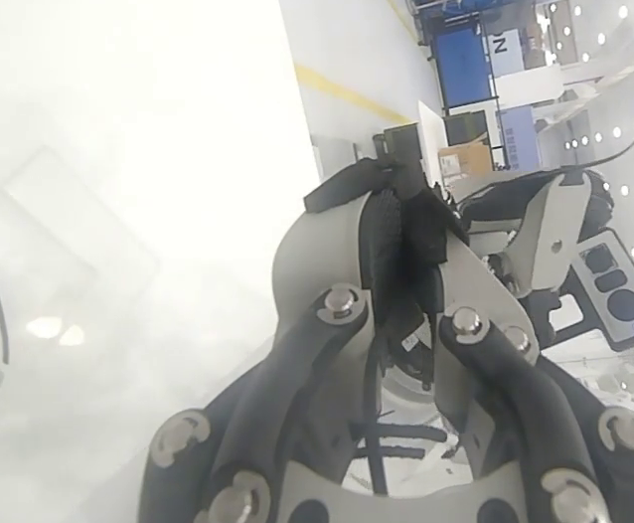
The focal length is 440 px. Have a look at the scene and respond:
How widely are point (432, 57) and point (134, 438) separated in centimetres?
616.7

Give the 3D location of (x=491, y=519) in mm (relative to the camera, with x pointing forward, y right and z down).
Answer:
(62, 25, 35)

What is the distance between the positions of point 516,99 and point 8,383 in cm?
629.5

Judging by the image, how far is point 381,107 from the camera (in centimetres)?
327.1

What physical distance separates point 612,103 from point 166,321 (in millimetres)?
7272

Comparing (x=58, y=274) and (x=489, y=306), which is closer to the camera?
(x=489, y=306)

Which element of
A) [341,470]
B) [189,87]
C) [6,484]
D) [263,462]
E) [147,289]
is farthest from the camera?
[189,87]

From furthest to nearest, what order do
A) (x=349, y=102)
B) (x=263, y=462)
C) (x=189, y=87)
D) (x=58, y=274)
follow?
(x=349, y=102) → (x=189, y=87) → (x=58, y=274) → (x=263, y=462)

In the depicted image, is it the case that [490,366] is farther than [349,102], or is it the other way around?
[349,102]

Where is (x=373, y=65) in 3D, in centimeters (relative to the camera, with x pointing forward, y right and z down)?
(324.5, 44.9, -152.9)

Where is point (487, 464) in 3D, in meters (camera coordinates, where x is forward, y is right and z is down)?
(0.082, 0.032, 0.037)

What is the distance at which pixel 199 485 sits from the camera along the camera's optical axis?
0.079 metres

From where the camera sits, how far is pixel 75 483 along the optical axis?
297 millimetres

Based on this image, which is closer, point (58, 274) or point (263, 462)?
point (263, 462)

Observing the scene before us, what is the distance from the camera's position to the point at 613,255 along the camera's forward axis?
228 mm

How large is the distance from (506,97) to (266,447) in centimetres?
634.6

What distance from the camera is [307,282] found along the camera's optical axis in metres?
0.114

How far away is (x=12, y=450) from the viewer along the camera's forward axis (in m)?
0.271

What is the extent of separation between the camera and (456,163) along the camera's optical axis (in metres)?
2.040

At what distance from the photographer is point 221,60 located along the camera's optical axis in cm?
46.3

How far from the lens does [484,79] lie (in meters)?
5.283

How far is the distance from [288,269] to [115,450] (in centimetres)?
25.4

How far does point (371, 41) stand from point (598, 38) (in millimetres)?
4420
